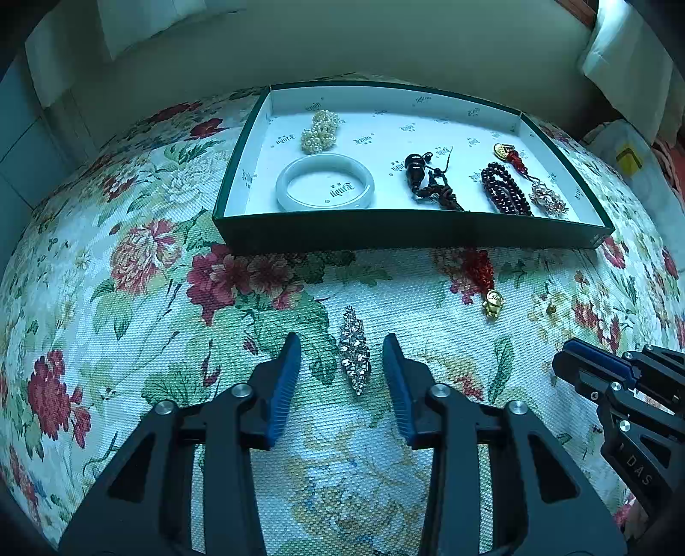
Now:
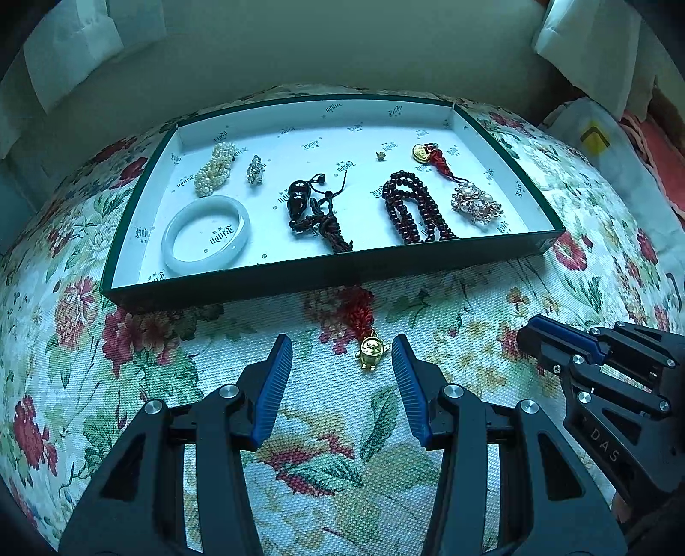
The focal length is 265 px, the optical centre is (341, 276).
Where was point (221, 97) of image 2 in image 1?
[292, 76]
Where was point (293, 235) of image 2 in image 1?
[414, 200]
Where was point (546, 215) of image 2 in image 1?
[599, 216]
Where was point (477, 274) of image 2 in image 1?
[554, 255]
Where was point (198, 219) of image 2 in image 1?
[311, 173]
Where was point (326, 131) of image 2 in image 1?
[417, 119]
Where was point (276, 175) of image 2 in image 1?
[383, 148]
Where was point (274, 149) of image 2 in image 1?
[374, 125]
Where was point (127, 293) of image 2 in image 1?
[255, 223]
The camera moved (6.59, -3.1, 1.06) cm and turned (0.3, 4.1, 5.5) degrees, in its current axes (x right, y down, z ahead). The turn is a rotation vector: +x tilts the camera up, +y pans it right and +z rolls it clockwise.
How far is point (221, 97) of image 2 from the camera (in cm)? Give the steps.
Same point in image 1: (292, 76)
Lens distortion: too large to triangulate
Estimated depth ~ 35.6 cm
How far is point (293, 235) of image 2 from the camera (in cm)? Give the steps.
Same point in image 1: (414, 200)
Lens distortion: small
Corrected for the turn = (414, 200) rotated by (-0.3, -4.1, -5.5) degrees = (387, 197)
Shift in x = 387 - 293 = 94 px
Pixels from centre = 387 - 341 = 46 px
Depth = (focal length * move right - pixels from centre * move ahead) / shift = (265 * 6.59 - 46 * 1.06) / 94 = (1746.35 - 48.76) / 94 = 1697.59 / 94 = 18.1 cm
